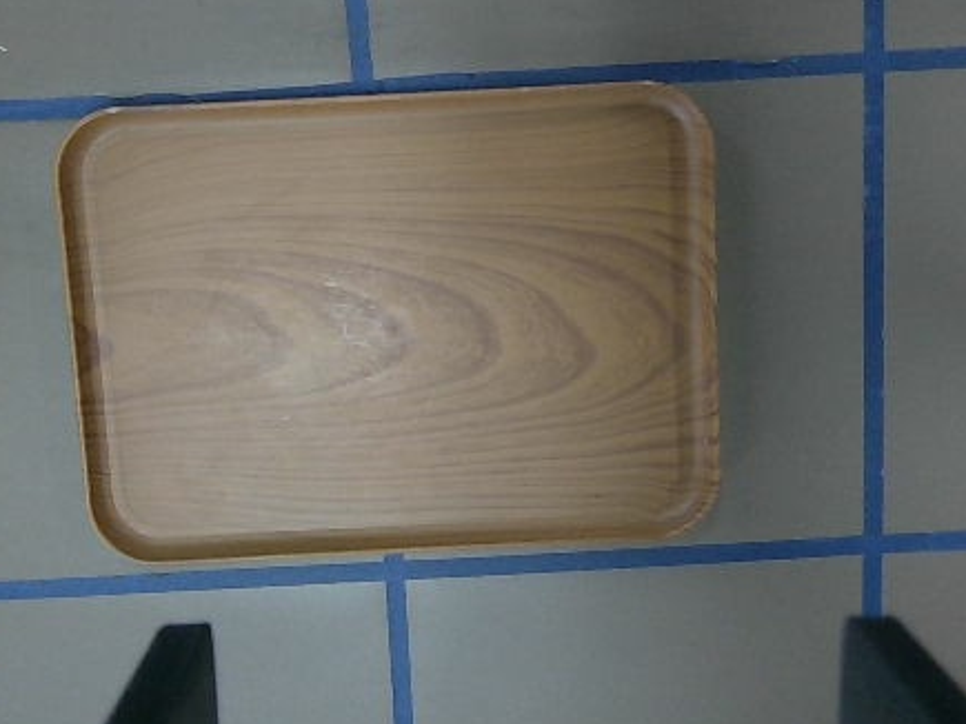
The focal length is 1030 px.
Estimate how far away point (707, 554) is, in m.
0.52
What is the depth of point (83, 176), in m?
0.49
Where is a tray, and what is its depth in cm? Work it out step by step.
Position in the image: (378, 323)
Endpoints: (73, 336), (714, 308)
Size in pixels = √((714 - 73)² + (336 - 308)²) = 642 px
True size ≈ 30.9 cm
Depth = focal length · true size / size in pixels = 1030 · 30.9 / 642 = 49.6 cm
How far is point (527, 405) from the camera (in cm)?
50.5
